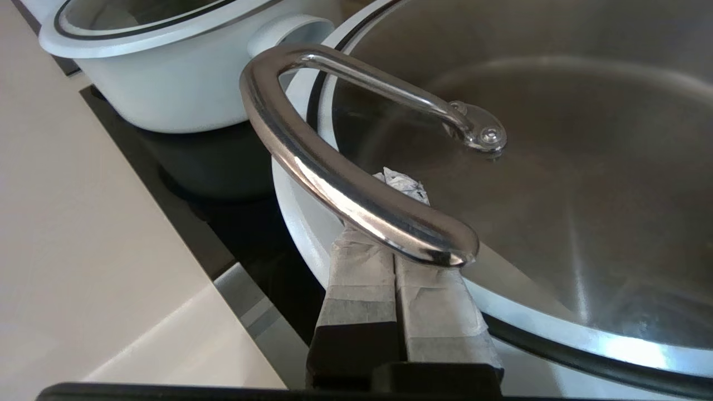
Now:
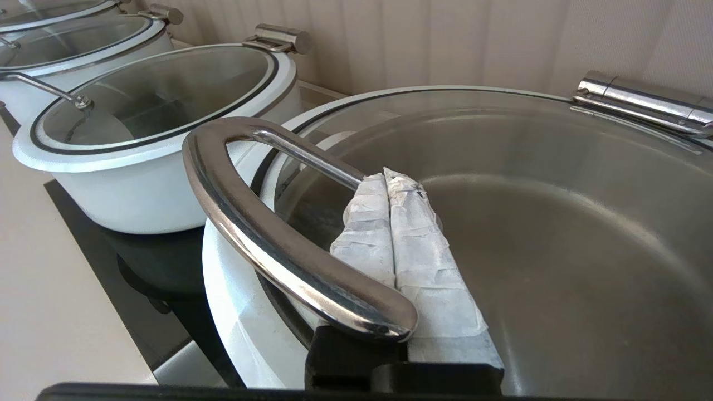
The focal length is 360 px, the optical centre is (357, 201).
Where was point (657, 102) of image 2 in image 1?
out of view
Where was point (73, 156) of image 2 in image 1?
[98, 41]
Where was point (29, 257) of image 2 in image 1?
[74, 157]
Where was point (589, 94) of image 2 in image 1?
out of view
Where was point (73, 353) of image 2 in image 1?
[122, 240]
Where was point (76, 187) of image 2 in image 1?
[104, 78]
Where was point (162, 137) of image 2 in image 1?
[184, 18]
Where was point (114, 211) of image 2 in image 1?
[147, 106]
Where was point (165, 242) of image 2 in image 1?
[201, 140]
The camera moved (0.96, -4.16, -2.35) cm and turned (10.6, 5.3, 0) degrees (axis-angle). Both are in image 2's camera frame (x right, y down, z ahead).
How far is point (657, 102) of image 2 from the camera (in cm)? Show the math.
In image 1: out of view, so can't triangulate
Estimated depth ≈ 27.7 cm
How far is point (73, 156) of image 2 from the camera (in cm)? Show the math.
In image 1: (98, 41)
Lens distortion: small
Corrected for the turn = (98, 41) rotated by (-10.6, -5.3, 0) degrees = (63, 107)
Parallax in y = 107 − 156 = -49 px
Pixels from centre = 107 − 201 = -94 px
Depth = (focal length × move down − pixels from centre × move ahead) ÷ parallax = (360 × (-4.16) − (-94) × (-2.35)) ÷ (-49) = (-1497.6 − 220.9) ÷ (-49) = -1718.5 ÷ (-49) = 35.1 cm
